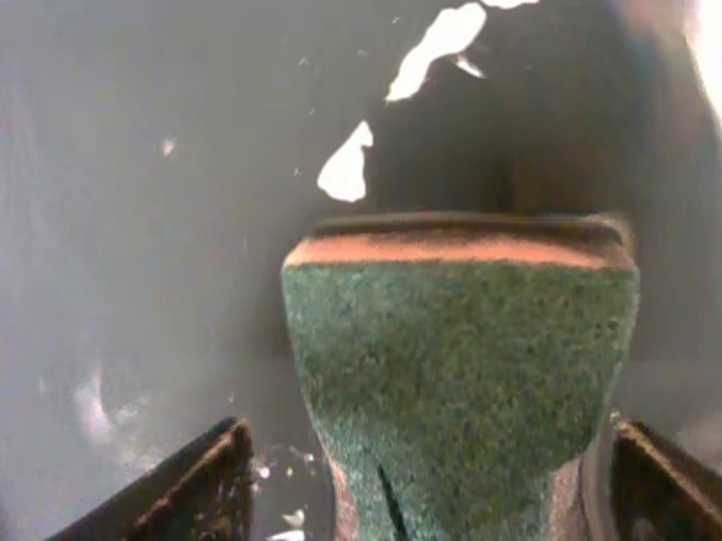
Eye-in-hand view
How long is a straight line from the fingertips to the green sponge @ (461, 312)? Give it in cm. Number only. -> 2.9
